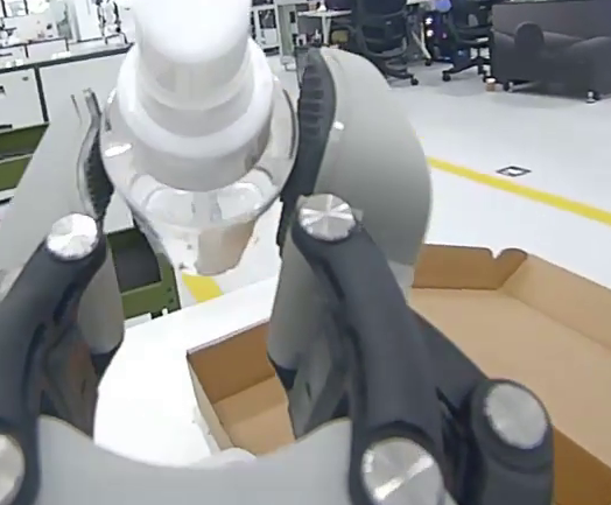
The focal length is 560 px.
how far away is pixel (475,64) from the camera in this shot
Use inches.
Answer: I'd estimate 173.1 inches.
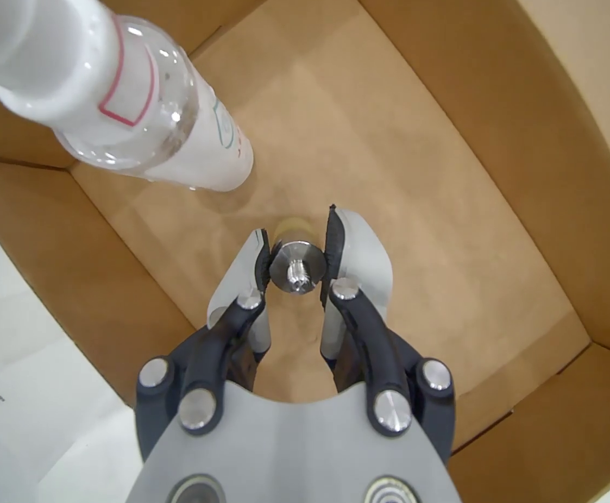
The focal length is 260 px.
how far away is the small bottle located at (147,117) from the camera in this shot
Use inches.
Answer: I'd estimate 2.2 inches.
